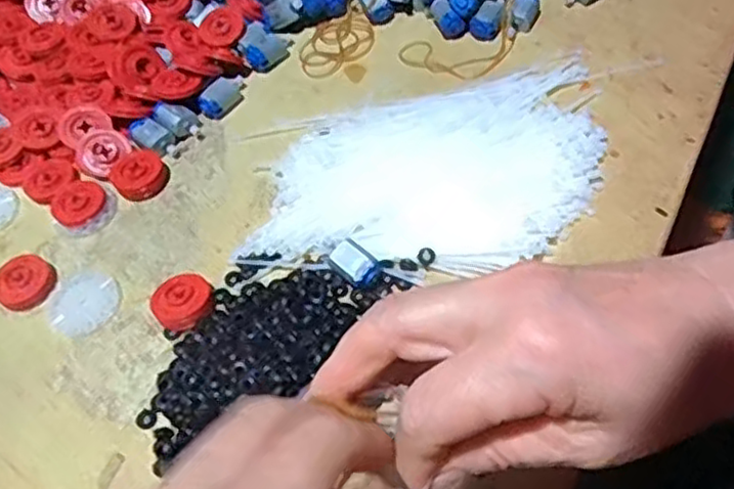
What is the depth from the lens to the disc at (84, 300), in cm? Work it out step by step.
Edge pixels: (48, 306), (119, 306)
Physical size across the line of sight ≈ 4.1 cm
Apparent size = 119 - 48 = 71 px
Focal length ≈ 700 px
Distance from the camera = focal length × physical size / apparent size = 700 × 4.1 / 71 = 40.4 cm
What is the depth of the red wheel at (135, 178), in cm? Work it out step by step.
Edge pixels: (118, 192), (161, 159)
Physical size across the line of sight ≈ 3.5 cm
Apparent size = √((161 - 118)² + (192 - 159)²) = 54 px
Distance from the camera = focal length × physical size / apparent size = 700 × 3.5 / 54 = 45.4 cm
